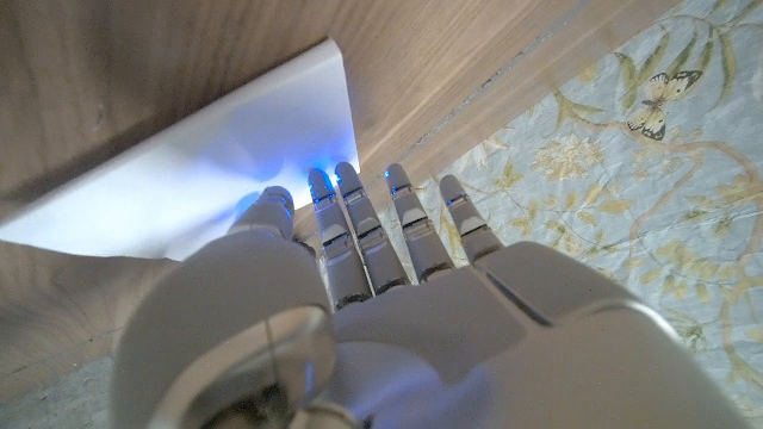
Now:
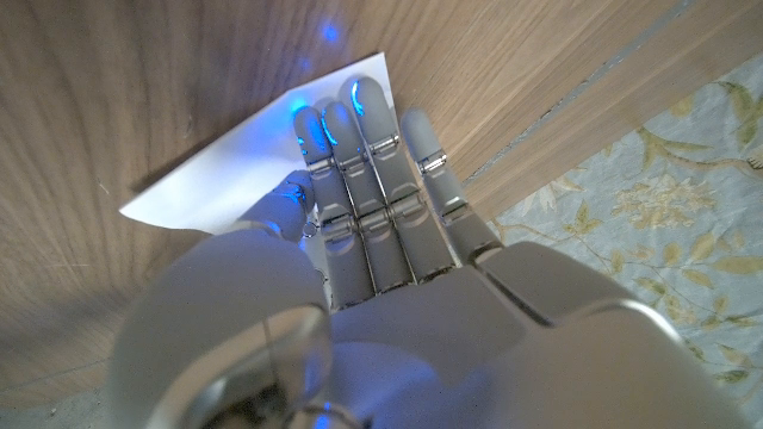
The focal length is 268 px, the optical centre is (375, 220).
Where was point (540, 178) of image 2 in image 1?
[475, 137]
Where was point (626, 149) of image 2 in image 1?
[544, 110]
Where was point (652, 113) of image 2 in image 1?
[566, 79]
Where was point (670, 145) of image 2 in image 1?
[577, 108]
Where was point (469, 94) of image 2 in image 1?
[421, 68]
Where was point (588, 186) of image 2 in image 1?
[514, 144]
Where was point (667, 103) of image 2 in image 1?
[578, 70]
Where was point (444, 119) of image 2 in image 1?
[396, 92]
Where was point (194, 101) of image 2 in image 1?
[106, 88]
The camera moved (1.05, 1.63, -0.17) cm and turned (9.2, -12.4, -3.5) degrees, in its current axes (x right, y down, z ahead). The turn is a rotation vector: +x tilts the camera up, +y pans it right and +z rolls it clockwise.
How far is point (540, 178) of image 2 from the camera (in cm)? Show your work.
Same point in image 1: (475, 137)
Lens distortion: small
Without the rotation = (475, 137) rotated by (-9.2, 12.4, 3.5) degrees = (547, 184)
Disparity in x = 547 − 540 = 7 px, too small to triangulate
Estimated depth ≈ 41.7 cm
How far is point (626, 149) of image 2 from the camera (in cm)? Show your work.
Same point in image 1: (544, 110)
Lens distortion: small, but non-square pixels can throw off triangulation
Estimated depth ≈ 39.3 cm
